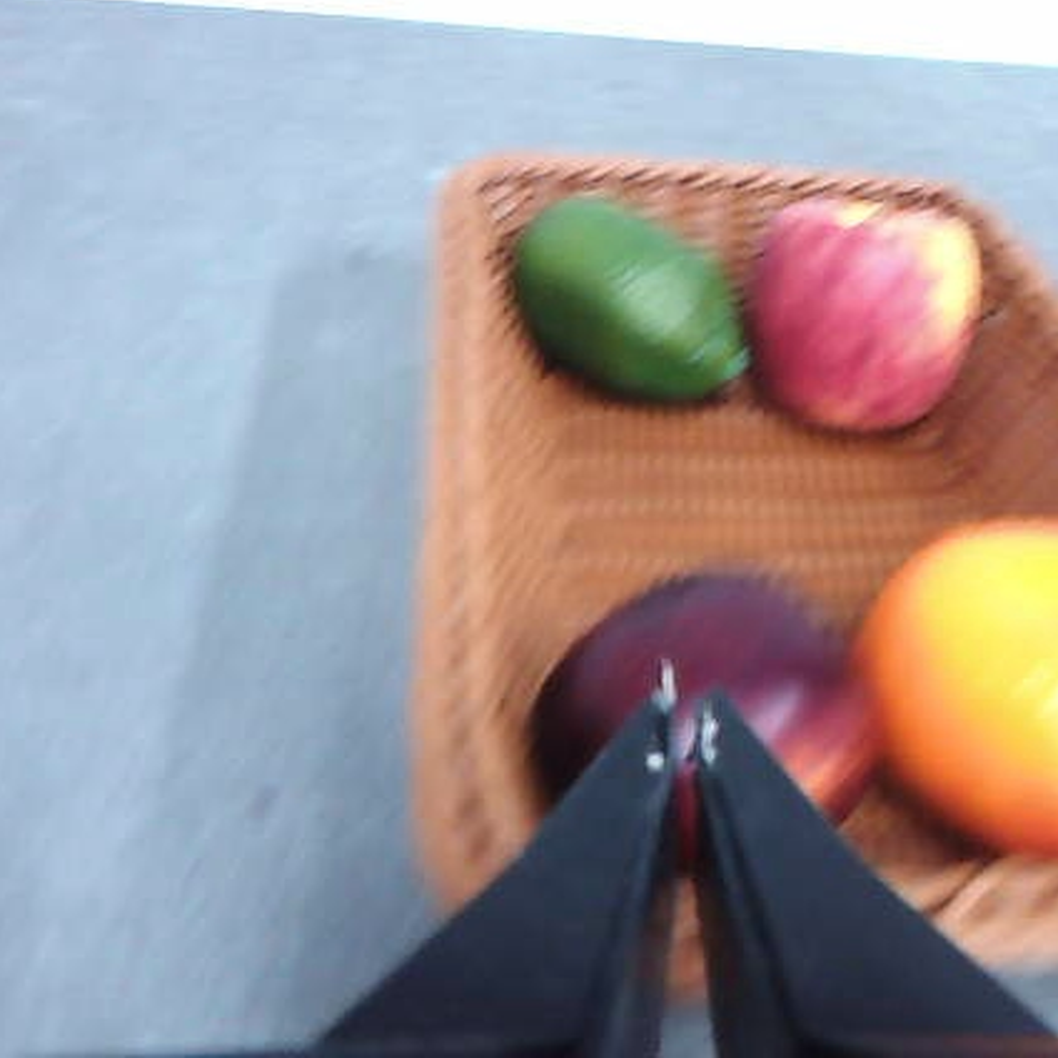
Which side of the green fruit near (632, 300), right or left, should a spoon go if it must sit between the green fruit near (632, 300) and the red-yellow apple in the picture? right
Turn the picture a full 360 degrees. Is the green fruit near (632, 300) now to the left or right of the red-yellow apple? left
